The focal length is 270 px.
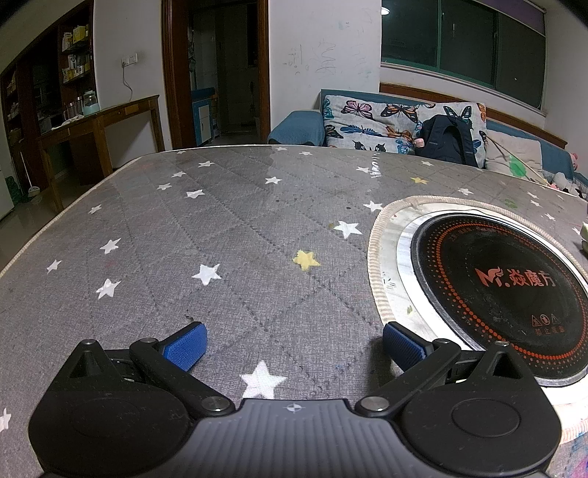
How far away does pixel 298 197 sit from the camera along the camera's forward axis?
0.289 meters

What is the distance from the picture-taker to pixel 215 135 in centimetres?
299.1

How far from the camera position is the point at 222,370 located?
5.22 inches

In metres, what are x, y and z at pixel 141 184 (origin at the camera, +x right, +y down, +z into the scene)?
(-0.222, -0.104, 0.336)

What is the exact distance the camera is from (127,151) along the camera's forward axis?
6.389 ft

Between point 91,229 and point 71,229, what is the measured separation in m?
0.040

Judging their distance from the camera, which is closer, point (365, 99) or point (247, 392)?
point (247, 392)

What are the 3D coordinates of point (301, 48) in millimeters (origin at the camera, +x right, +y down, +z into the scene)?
(28, -1389, 1433)

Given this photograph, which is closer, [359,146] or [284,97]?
[359,146]

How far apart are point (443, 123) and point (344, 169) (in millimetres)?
1181

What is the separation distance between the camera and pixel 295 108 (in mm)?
1689

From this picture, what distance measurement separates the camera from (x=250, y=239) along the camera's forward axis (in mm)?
226

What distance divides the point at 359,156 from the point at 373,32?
1.634 m

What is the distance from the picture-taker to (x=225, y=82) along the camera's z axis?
3064 mm

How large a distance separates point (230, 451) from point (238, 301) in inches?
5.18

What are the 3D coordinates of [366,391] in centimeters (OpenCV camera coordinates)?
(3.5, 6.7, 12.3)

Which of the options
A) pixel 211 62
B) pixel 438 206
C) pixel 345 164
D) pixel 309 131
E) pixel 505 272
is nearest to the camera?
pixel 505 272

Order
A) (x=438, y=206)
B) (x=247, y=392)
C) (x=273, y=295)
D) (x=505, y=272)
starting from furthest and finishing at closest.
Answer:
1. (x=438, y=206)
2. (x=505, y=272)
3. (x=273, y=295)
4. (x=247, y=392)

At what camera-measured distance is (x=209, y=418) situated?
0.176 ft

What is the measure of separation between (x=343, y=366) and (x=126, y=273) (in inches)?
6.94

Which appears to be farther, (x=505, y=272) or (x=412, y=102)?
(x=412, y=102)

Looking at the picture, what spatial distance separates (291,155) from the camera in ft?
1.338

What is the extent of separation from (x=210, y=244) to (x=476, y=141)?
5.946 feet
